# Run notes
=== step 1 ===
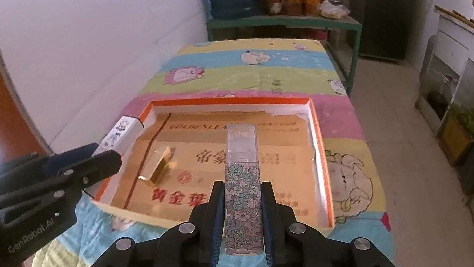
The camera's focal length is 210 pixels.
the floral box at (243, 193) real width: 2 cm
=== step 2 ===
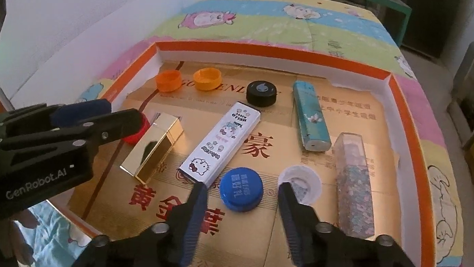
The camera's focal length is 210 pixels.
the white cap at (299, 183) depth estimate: 14 cm
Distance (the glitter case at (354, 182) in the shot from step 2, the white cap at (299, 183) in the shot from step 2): 4 cm
